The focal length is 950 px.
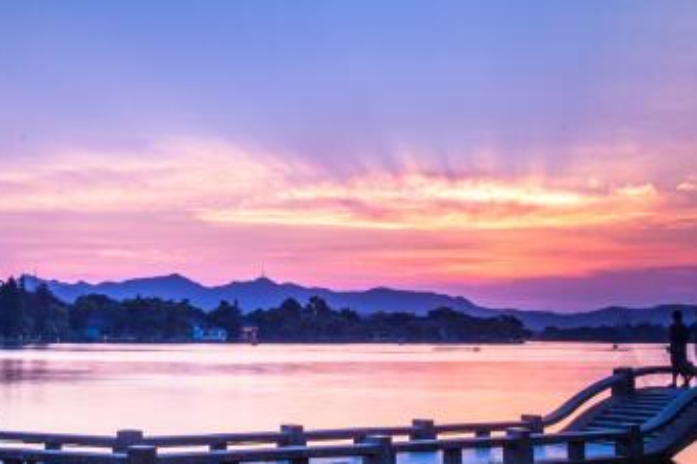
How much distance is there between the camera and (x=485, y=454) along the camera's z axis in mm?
20456

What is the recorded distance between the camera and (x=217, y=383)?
65294mm

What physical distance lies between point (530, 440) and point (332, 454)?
14.4ft

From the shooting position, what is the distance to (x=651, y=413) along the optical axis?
917 inches

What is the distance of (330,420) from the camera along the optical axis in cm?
3746

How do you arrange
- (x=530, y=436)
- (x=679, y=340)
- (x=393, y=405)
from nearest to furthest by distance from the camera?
(x=530, y=436), (x=679, y=340), (x=393, y=405)

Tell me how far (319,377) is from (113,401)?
111ft

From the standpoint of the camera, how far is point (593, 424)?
23.8m

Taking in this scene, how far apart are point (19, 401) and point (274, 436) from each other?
28.1m

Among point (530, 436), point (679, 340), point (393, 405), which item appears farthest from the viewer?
point (393, 405)

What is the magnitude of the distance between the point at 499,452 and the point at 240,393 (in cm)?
3459

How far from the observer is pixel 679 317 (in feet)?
80.6

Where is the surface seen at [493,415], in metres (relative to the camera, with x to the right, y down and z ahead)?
(6.00, 7.69, 40.39)

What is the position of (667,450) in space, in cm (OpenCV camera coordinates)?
(694, 481, 2161)

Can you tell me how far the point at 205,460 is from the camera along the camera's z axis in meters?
14.5

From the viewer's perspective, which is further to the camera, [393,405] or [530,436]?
[393,405]

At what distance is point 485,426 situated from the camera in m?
20.9

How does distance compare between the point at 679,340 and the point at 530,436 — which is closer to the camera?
the point at 530,436

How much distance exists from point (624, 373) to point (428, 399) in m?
27.3

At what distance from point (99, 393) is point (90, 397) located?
11.0 feet

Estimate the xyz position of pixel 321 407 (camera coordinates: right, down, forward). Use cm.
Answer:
(-124, 816, 4411)

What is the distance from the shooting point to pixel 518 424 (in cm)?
2214
